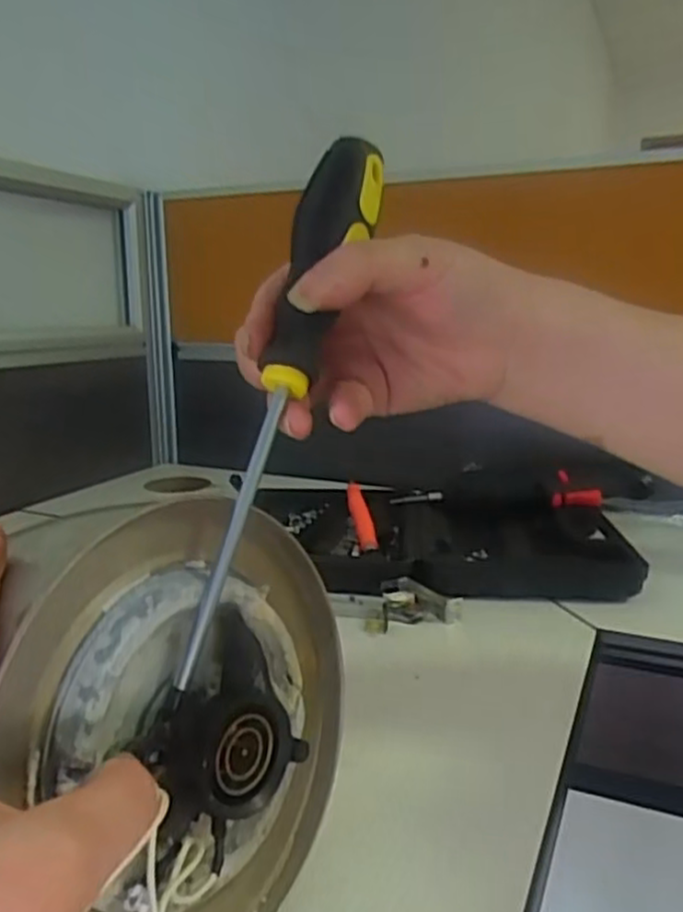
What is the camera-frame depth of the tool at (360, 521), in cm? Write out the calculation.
Edge pixels: (351, 482), (371, 551)
True span across the view ≈ 6.4 cm
Span in the image = √((371 − 351)² + (551 − 482)²) = 72 px
Focal length ≈ 730 px
Distance from the camera = focal length × true span / span in the image = 730 × 6.4 / 72 = 64.9 cm
